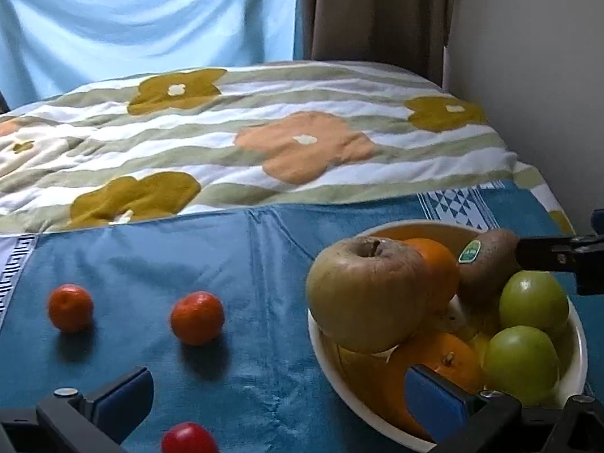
Estimate the camera's range to the blue cloth near (57,13). Answer in cm. Leave out the unit.
=> 117.6
I'm about to grab the large apple near (365,287). How wide is it? Answer in cm. Leave out the unit.
=> 6.9
Find the distance between the flowered quilt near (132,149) and the camera. Answer in cm. Leave out the unit.
=> 88.2
